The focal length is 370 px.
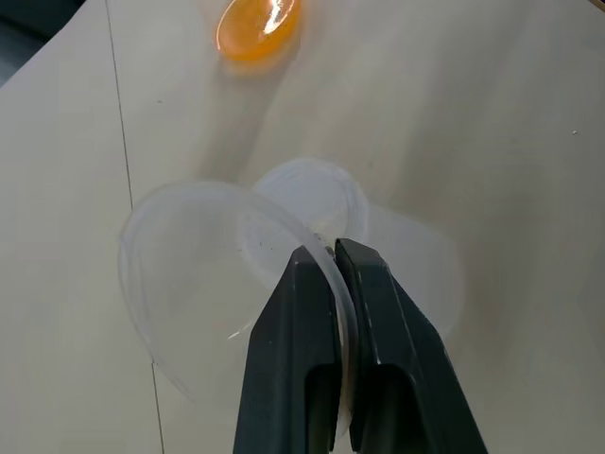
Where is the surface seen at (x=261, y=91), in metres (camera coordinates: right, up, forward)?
(-0.037, 0.125, 0.338)

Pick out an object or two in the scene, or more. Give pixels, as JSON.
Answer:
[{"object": "transparent funnel", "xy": [203, 269]}]

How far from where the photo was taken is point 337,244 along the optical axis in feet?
0.282

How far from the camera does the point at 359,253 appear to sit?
79mm

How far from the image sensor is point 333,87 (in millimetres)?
305

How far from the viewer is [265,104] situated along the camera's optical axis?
0.331 meters

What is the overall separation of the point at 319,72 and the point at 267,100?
0.052 meters

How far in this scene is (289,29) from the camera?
1.129 ft

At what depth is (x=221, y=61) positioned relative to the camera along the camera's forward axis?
0.372 m

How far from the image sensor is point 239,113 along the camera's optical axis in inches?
13.37

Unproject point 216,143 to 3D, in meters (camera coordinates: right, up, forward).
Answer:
(-0.077, 0.078, 0.337)

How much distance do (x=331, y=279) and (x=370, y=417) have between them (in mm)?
25

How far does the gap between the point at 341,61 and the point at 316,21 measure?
6.1cm

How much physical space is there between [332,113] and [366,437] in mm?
263

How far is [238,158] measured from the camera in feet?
1.041
